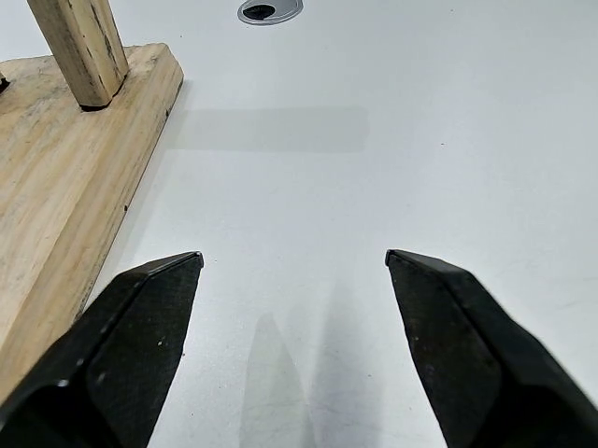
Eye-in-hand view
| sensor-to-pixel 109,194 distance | 15 cm |
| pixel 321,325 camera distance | 12 cm |
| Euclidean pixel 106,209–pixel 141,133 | 5 cm |
